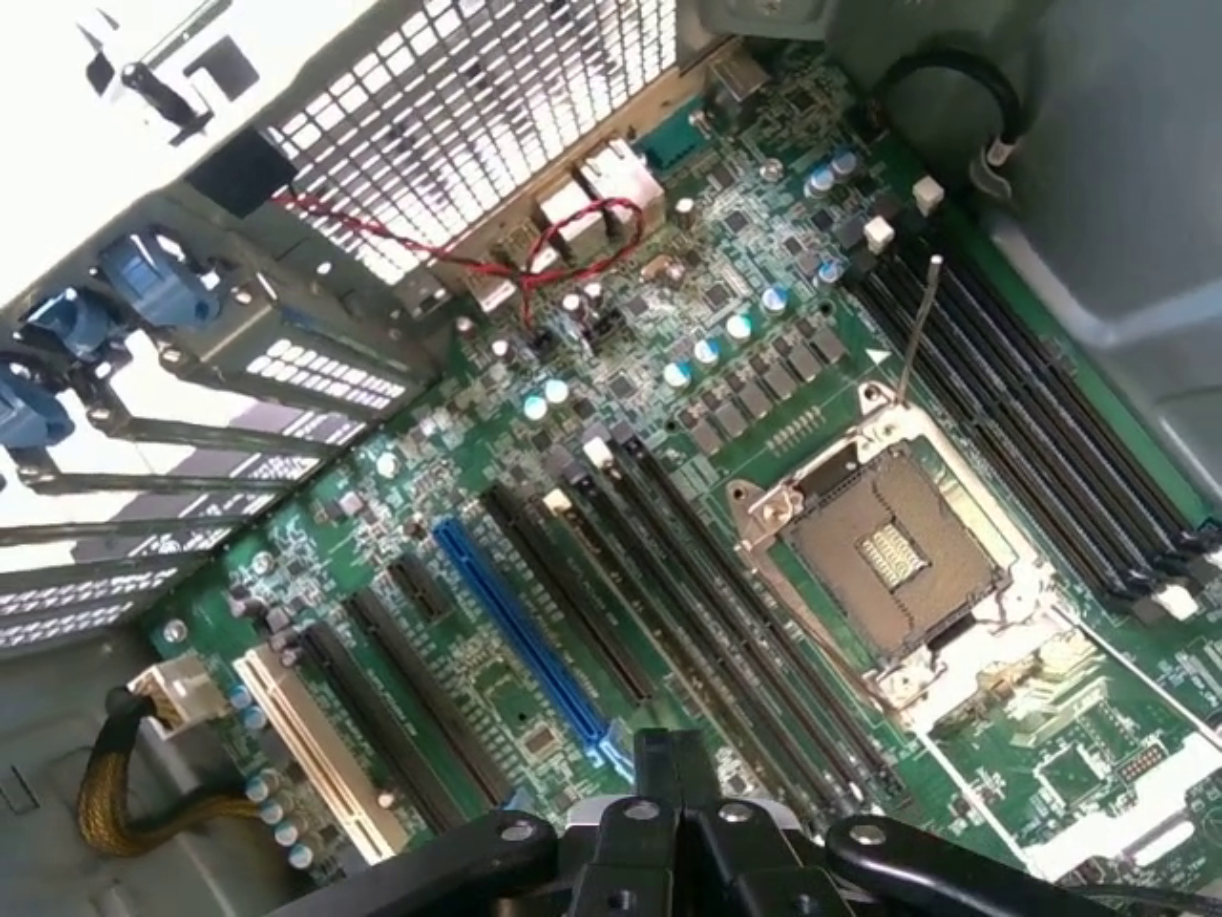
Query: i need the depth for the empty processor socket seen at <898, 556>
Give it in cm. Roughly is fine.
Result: About 25cm.
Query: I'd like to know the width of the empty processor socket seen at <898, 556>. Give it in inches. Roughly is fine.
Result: About 2in.
